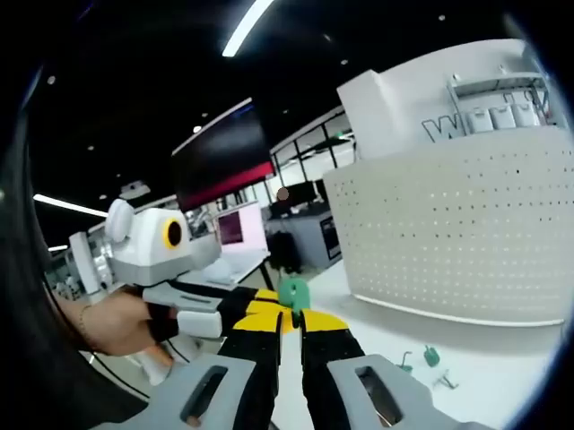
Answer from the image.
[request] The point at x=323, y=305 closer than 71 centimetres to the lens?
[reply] Yes.
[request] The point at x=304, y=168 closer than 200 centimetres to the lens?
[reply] No.
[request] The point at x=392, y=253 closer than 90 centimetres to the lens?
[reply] Yes.
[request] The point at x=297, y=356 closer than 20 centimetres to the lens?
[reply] No.
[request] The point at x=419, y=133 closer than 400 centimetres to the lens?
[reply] Yes.
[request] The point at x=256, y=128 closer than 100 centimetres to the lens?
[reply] Yes.
